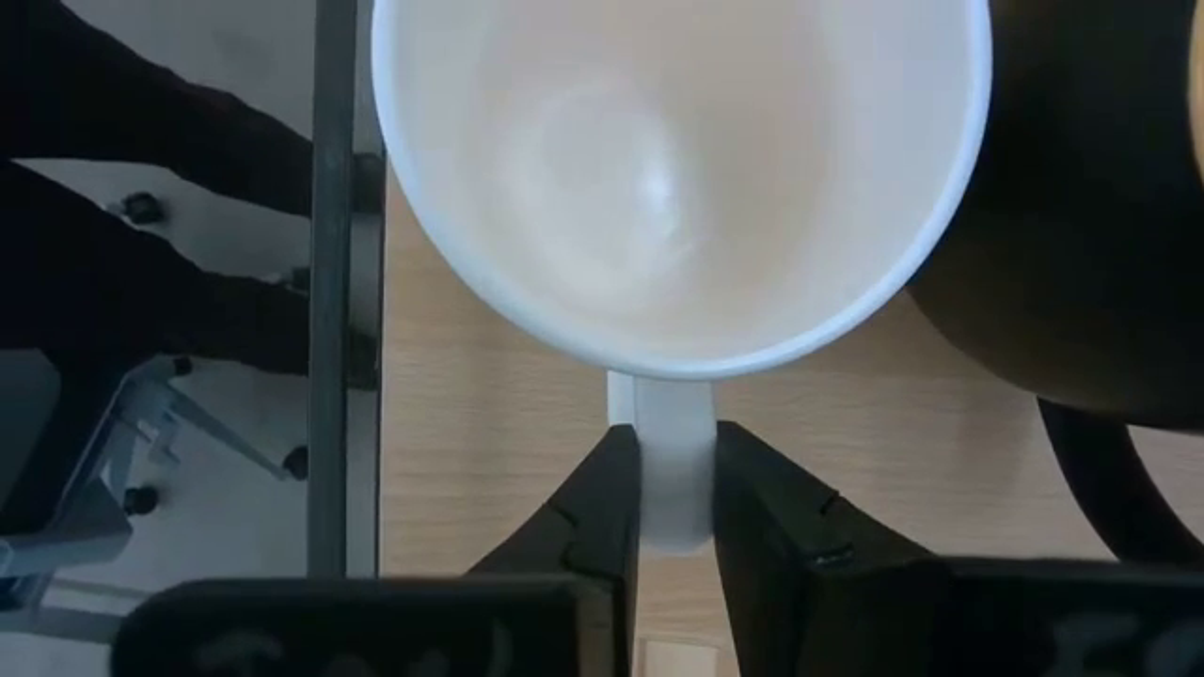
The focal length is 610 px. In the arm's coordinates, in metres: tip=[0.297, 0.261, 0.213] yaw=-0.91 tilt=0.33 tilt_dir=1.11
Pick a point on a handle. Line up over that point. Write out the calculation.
Handle: pixel (1125, 508)
Where the gripper would land: (663, 444)
Gap right in the picture ≈ 0.107 m
Gap up in the picture ≈ -0.024 m
Picture right, in the arm's axes = (cos(yaw), sin(yaw)) = (cos(-0.91), sin(-0.91)) = (0.614, -0.790)
Picture up, in the arm's axes = (-sin(yaw), cos(yaw)) = (0.790, 0.614)
Move = gap right × picture right + gap up × picture up = 0.107 × (0.614, -0.790) + (-0.024) × (0.790, 0.614) = (0.047, -0.099) m
New position = tip + move = (0.297, 0.261) + (0.047, -0.099) = (0.344, 0.162) m
Length of the move = √(0.047² + (-0.099)²) = 0.110 m
Lined up before the move (within 0.02 m)? 0.110 ≥ 0.02, so no
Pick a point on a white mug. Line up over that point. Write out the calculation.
White mug: pixel (683, 162)
Where the gripper would land: (663, 444)
Gap right in the picture ≈ 0.003 m
Gap up in the picture ≈ 0.054 m
Picture right, in the arm's axes = (cos(yaw), sin(yaw)) = (cos(-0.91), sin(-0.91)) = (0.614, -0.790)
Picture up, in the arm's axes = (-sin(yaw), cos(yaw)) = (0.790, 0.614)
Move = gap right × picture right + gap up × picture up = 0.003 × (0.614, -0.790) + 0.054 × (0.790, 0.614) = (0.045, 0.031) m
New position = tip + move = (0.297, 0.261) + (0.045, 0.031) = (0.342, 0.292) m
Length of the move = √(0.045² + 0.031²) = 0.055 m
Lined up before the move (within 0.02 m)? 0.055 ≥ 0.02, so no
